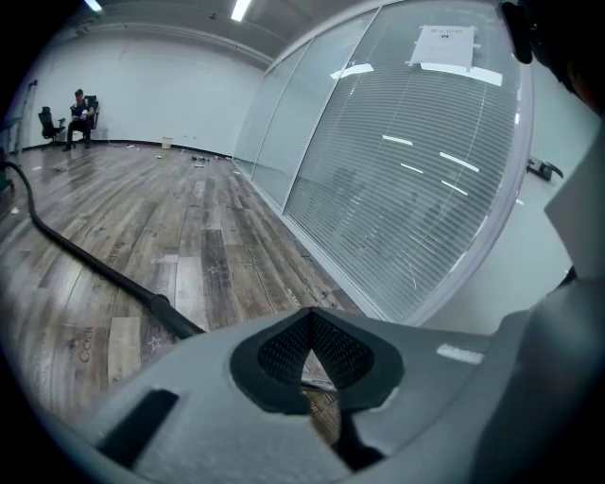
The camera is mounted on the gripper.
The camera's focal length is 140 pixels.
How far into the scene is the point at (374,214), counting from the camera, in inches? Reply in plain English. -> Relative to the camera, the point at (374,214) sits at a depth of 25.1in.
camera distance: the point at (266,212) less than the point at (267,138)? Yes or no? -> Yes
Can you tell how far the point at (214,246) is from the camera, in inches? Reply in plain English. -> The distance from the camera to the point at (214,246) is 23.1in.
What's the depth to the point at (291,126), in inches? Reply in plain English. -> Seen from the camera, the point at (291,126) lies at a depth of 44.7in.
